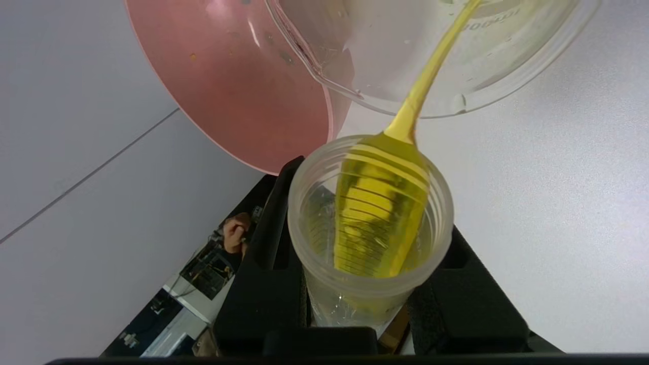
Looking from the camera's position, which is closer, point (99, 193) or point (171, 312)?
point (99, 193)

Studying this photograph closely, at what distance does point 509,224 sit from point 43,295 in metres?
0.479

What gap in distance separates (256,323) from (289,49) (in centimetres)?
20.9

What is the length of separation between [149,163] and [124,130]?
7.3cm

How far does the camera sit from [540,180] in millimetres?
212

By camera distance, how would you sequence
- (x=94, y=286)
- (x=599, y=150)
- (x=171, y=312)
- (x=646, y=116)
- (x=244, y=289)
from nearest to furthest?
(x=244, y=289)
(x=646, y=116)
(x=599, y=150)
(x=94, y=286)
(x=171, y=312)

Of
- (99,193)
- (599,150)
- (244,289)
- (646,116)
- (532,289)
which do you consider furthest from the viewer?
(99,193)

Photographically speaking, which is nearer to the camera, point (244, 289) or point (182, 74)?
point (244, 289)

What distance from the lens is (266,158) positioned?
241 mm

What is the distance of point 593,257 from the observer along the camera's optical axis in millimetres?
229

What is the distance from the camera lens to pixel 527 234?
0.818ft

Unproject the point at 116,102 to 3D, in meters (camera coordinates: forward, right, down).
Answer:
(0.306, -0.193, -0.073)

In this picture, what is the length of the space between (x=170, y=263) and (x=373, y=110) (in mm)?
532

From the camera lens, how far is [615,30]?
0.464 ft

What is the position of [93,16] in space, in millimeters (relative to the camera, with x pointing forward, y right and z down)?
(242, -170, -122)

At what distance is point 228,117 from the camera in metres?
0.252

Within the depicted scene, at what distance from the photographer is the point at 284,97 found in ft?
0.837

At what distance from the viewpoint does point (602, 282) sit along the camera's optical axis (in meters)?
0.239

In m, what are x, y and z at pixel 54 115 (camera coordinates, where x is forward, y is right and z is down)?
(0.260, -0.214, -0.052)

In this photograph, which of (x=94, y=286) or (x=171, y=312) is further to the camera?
(x=171, y=312)

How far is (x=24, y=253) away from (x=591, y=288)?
1.630 ft

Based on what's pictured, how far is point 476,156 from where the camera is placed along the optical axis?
22.7 centimetres

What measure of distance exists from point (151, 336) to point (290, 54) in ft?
11.565
